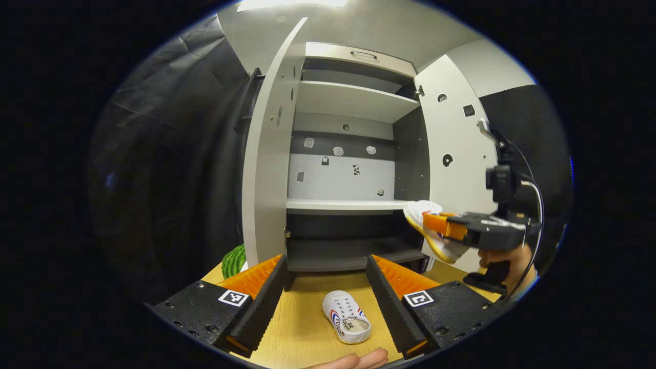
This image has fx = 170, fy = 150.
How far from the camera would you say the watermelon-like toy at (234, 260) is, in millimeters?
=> 393 millimeters or so.
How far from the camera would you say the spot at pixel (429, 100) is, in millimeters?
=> 412 millimeters or so.
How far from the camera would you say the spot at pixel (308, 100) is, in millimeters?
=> 541 millimeters or so.
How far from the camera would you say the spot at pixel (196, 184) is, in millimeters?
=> 521 millimeters or so.
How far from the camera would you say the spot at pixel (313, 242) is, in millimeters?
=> 553 millimeters or so.
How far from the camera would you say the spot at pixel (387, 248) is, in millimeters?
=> 494 millimeters or so.
